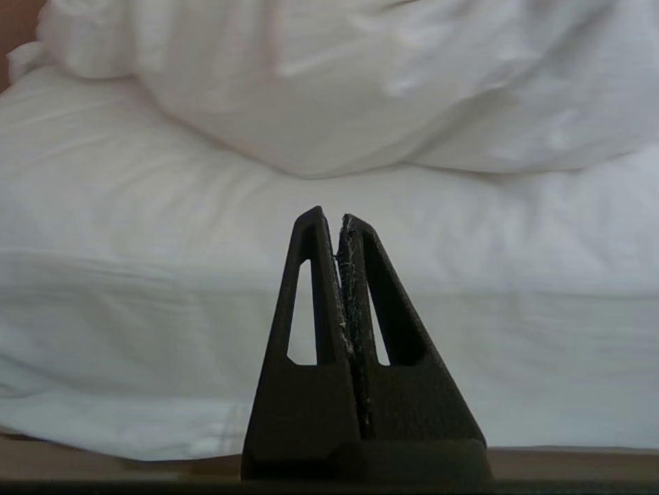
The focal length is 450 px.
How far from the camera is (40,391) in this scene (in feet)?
1.653

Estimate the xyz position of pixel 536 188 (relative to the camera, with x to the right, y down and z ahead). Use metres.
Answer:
(0.192, -0.055, 0.430)

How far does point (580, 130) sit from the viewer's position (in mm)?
396

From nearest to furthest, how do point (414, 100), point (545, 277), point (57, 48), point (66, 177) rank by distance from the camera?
point (414, 100), point (545, 277), point (66, 177), point (57, 48)

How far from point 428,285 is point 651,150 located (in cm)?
29.7

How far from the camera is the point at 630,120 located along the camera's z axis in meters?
0.401

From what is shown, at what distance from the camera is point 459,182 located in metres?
0.439

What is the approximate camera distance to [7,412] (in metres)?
0.509

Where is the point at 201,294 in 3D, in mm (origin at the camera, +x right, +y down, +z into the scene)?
(-119, 44, 408)

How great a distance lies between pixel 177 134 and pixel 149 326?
21.9cm

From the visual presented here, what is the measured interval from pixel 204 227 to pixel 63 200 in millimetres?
150

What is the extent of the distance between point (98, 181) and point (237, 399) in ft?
0.922

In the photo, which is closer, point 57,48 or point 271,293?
point 271,293

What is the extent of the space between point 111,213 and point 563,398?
487 mm

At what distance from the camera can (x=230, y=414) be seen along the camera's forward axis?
0.505 meters

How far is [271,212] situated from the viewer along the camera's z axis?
0.416 m

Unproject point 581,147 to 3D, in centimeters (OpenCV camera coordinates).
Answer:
(22.1, -8.8, 40.7)

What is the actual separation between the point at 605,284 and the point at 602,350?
2.97 inches

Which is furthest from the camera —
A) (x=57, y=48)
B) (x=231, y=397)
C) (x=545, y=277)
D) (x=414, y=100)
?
(x=57, y=48)

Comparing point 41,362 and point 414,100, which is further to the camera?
point 41,362

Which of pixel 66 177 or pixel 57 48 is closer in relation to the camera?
pixel 66 177

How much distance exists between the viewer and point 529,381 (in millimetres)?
459

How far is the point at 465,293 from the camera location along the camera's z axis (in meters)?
0.401
